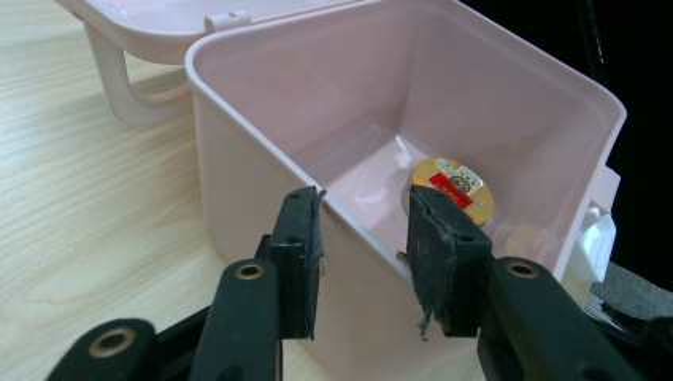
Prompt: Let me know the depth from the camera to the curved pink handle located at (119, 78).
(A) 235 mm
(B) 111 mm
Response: A

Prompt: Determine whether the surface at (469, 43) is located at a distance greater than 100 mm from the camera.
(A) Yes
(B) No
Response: A

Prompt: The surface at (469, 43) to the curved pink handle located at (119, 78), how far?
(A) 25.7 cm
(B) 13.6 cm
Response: A

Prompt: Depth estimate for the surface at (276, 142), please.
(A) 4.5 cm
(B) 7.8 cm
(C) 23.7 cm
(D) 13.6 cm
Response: C

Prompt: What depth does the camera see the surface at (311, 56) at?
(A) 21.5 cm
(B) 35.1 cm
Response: A

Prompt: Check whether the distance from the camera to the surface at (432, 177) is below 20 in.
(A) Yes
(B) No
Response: A

